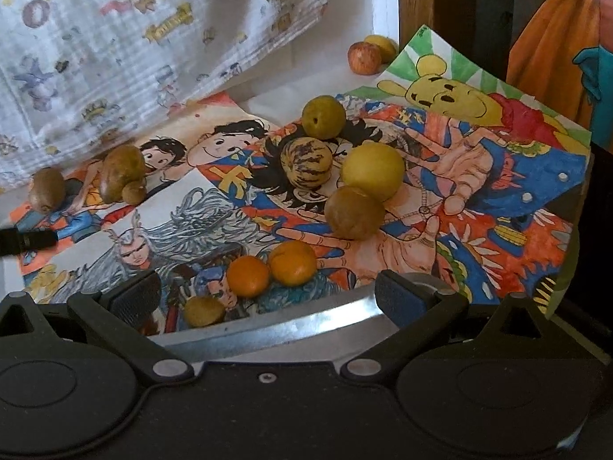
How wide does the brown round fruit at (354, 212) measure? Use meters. 0.049
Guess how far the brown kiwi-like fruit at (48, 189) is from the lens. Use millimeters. 348
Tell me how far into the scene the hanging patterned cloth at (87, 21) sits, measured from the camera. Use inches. 12.2
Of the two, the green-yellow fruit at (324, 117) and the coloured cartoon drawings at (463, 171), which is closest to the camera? coloured cartoon drawings
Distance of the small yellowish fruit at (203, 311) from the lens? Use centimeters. 22.8
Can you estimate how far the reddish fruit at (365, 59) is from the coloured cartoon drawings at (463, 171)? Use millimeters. 307
